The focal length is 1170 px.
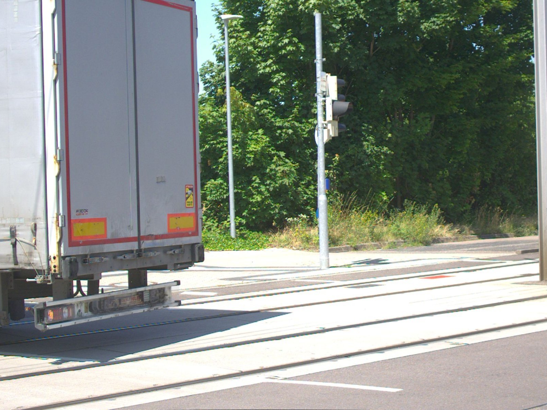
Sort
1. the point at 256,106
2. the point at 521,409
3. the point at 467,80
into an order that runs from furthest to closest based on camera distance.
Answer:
1. the point at 467,80
2. the point at 256,106
3. the point at 521,409

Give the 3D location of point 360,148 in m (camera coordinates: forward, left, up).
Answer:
(29.77, -2.22, 1.41)

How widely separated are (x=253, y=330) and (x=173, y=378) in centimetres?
318

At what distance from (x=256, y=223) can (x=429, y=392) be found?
19958 mm

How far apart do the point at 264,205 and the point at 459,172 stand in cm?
688

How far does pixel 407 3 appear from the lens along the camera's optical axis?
2862 centimetres

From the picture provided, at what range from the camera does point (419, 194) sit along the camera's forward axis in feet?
106

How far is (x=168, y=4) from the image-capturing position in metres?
11.6

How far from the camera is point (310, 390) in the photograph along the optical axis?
365 inches

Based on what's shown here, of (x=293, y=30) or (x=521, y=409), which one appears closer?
(x=521, y=409)

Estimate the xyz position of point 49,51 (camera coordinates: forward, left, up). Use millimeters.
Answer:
(10598, 2031, 1385)

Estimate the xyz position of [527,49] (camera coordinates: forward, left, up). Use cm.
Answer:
(3226, -699, 426)

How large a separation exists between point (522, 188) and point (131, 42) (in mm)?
26211

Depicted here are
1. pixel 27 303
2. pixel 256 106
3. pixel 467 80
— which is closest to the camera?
pixel 27 303

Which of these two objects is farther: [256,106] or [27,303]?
[256,106]

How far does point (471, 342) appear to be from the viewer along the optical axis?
38.9 ft

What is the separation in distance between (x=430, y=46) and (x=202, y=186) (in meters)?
19.1

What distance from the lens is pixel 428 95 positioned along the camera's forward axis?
31.2 m

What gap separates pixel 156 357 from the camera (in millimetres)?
11289

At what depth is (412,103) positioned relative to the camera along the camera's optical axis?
1226 inches

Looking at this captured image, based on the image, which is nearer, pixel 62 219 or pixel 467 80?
pixel 62 219

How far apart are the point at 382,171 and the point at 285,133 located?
2.93 meters

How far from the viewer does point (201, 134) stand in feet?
39.8
